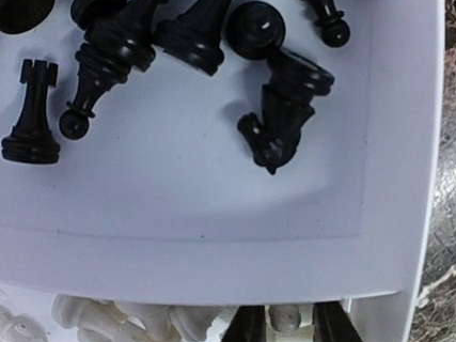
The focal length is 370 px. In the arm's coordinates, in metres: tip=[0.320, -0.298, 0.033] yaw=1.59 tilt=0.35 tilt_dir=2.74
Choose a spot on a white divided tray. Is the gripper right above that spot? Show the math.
White divided tray: at (156, 210)
Going straight down, the gripper lands at: (282, 283)
Error right in the picture ≈ -0.036 m
Error up in the picture ≈ 0.027 m
Picture right, in the arm's axes = (cos(yaw), sin(yaw)) = (cos(1.59), sin(1.59)) = (-0.019, 1.000)
Picture up, in the arm's axes = (-sin(yaw), cos(yaw)) = (-1.000, -0.019)
Move = error right × picture right + error up × picture up = -0.036 × (-0.019, 1.000) + 0.027 × (-1.000, -0.019) = (-0.026, -0.037) m
New position = tip + move = (0.320, -0.298) + (-0.026, -0.037) = (0.294, -0.335) m
Length of the move = √((-0.026)² + (-0.037)²) = 0.045 m
Lined up (within 0.02 m)? 0.045 ≥ 0.02, so no
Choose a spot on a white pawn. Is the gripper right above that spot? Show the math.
White pawn: at (82, 313)
Going straight down, the gripper lands at: (282, 283)
Error right in the picture ≈ -0.064 m
Error up in the picture ≈ -0.006 m
Picture right, in the arm's axes = (cos(yaw), sin(yaw)) = (cos(1.59), sin(1.59)) = (-0.019, 1.000)
Picture up, in the arm's axes = (-sin(yaw), cos(yaw)) = (-1.000, -0.019)
Move = error right × picture right + error up × picture up = -0.064 × (-0.019, 1.000) + (-0.006) × (-1.000, -0.019) = (0.007, -0.064) m
New position = tip + move = (0.320, -0.298) + (0.007, -0.064) = (0.327, -0.362) m
Length of the move = √(0.007² + (-0.064)²) = 0.064 m
Lined up (within 0.02 m)? 0.064 ≥ 0.02, so no
